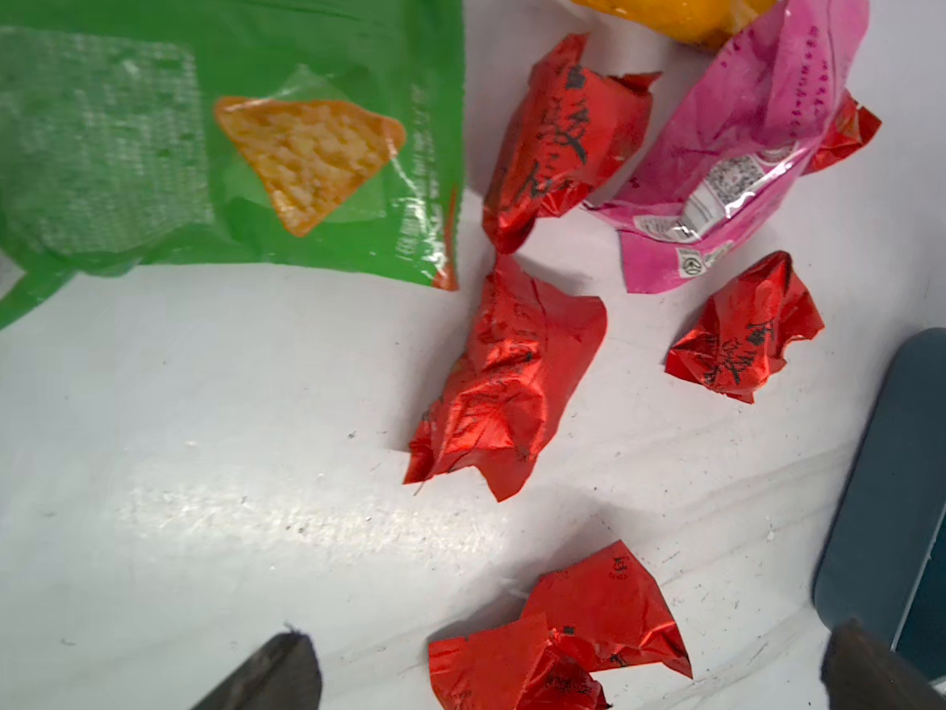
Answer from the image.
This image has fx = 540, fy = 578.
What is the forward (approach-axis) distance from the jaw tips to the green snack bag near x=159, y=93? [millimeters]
62 mm
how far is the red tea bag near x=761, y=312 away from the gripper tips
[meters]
0.183 m
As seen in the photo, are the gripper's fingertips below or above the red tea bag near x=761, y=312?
Below
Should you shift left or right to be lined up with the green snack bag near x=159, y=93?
Left
